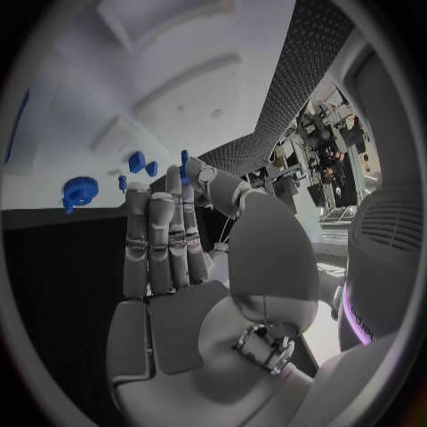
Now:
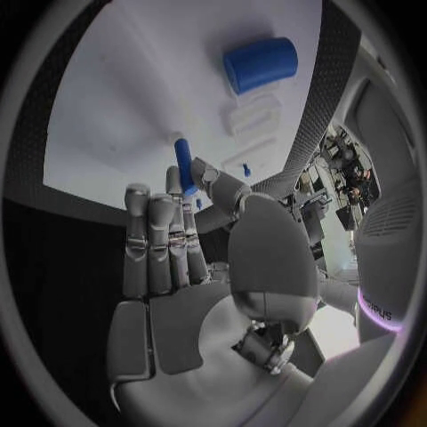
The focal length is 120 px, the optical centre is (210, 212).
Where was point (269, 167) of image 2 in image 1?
[232, 123]
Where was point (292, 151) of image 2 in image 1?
[269, 102]
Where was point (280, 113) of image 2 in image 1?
[245, 0]
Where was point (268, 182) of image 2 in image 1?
[234, 149]
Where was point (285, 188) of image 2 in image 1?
[257, 158]
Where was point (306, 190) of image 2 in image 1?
[279, 164]
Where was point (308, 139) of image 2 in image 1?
[295, 87]
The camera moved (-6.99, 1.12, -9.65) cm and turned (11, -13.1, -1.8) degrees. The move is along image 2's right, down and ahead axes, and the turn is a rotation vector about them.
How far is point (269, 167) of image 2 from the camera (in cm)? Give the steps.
Match in image 1: (232, 123)
Lens distortion: too large to triangulate
Depth by eye ≈ 27.7 cm
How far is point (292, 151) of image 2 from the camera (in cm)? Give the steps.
Match in image 1: (269, 102)
Lens distortion: too large to triangulate
Depth by eye ≈ 24.5 cm
